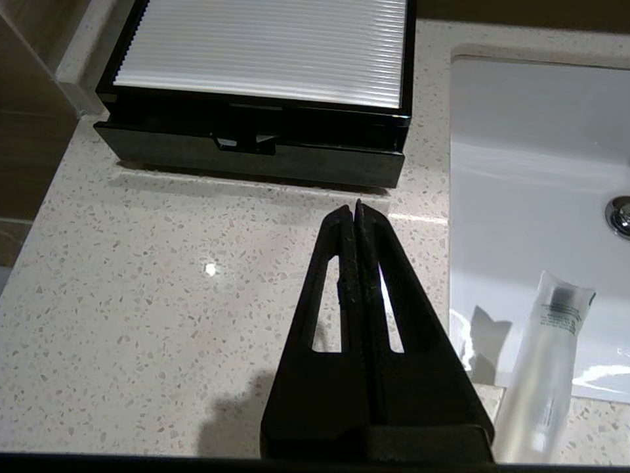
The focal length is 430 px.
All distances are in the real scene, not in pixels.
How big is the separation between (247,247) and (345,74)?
139 mm

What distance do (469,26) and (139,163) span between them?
0.323 meters

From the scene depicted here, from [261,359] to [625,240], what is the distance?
0.430 metres

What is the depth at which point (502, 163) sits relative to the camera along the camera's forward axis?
0.489 metres

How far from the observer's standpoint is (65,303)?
0.300 m

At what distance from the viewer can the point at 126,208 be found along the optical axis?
0.329m

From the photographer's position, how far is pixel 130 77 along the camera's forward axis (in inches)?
11.60

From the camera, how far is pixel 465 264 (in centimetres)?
44.8

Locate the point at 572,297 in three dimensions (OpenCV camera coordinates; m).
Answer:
(0.169, 0.040, 0.275)

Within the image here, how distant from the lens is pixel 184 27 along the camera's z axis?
314mm

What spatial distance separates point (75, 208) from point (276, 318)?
0.594 ft

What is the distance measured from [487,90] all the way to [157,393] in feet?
1.303

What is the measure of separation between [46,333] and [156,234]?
0.325 ft

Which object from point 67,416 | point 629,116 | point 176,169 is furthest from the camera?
point 629,116

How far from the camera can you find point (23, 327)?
29.3 centimetres

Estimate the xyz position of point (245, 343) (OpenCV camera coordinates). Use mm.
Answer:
(-47, 72, 284)

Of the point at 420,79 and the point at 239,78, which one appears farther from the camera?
the point at 420,79

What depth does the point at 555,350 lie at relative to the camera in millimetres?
263

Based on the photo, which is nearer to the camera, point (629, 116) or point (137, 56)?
point (137, 56)

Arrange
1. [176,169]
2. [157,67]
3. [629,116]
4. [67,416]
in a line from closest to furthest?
[67,416], [157,67], [176,169], [629,116]

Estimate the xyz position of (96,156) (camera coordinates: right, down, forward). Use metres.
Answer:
(-0.179, -0.066, 0.351)

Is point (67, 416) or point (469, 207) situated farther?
point (469, 207)

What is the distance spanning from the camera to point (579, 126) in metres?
0.453
